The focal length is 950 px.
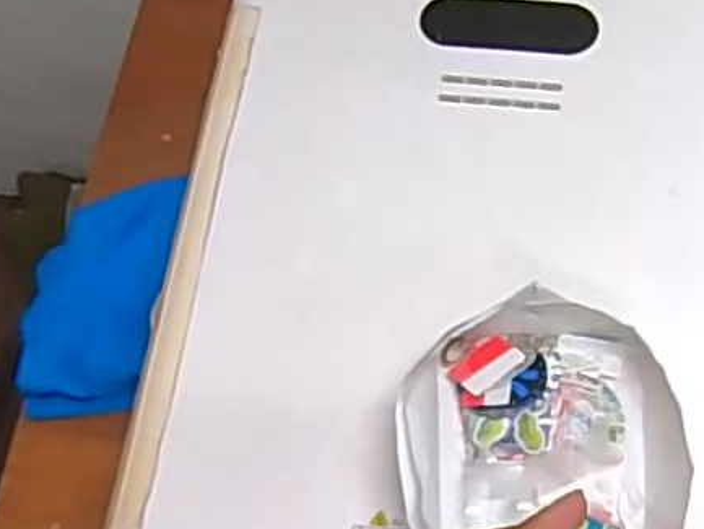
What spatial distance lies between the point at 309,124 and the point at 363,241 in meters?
0.096

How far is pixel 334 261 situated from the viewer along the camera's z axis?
61.9cm

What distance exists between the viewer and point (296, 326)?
60.8 centimetres

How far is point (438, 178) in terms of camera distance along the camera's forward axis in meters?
0.633

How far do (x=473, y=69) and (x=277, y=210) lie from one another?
166 millimetres

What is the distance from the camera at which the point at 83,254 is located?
2.708 ft

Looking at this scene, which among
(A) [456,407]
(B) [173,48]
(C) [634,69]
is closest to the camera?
(A) [456,407]

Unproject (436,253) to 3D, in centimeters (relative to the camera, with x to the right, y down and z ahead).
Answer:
(5.5, -0.7, 60.9)

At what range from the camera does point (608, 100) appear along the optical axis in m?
0.626

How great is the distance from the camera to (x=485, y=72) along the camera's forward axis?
2.146 ft

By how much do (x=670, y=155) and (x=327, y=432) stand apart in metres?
0.283

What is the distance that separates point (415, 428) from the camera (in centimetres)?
51.2

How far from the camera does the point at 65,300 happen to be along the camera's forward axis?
80.8cm

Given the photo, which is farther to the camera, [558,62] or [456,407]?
[558,62]

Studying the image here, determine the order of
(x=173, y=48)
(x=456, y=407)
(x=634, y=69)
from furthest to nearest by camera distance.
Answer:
(x=173, y=48)
(x=634, y=69)
(x=456, y=407)

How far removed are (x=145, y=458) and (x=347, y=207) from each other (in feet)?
0.658

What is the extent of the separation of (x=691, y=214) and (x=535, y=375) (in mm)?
155

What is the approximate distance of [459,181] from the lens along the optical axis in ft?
2.069

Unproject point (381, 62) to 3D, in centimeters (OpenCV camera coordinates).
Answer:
(2.2, -14.0, 67.1)

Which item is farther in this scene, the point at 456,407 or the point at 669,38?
the point at 669,38

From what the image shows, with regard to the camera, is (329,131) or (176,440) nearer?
(176,440)

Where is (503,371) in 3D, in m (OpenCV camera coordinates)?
(0.089, 0.063, 0.545)

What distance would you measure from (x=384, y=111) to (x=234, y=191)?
0.114 meters
